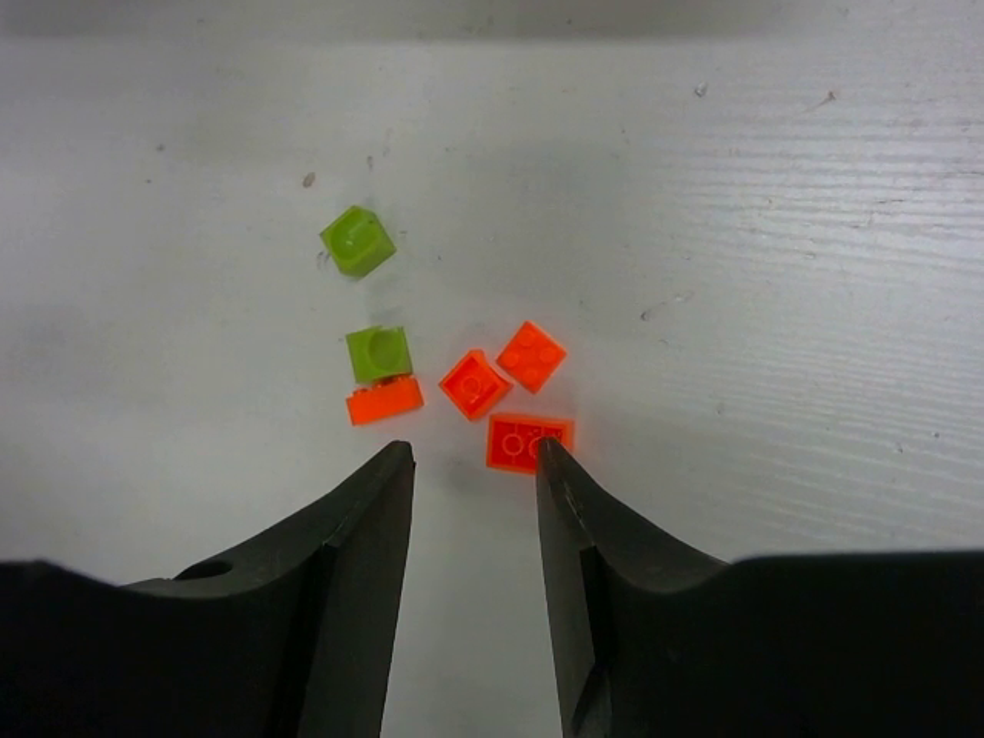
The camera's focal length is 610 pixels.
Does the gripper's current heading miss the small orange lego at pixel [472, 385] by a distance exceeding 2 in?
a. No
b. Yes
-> a.
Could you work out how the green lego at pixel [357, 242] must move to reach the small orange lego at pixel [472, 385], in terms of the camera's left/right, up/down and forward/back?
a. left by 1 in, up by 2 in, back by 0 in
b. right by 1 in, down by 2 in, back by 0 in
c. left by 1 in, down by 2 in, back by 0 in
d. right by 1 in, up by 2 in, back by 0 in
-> b.
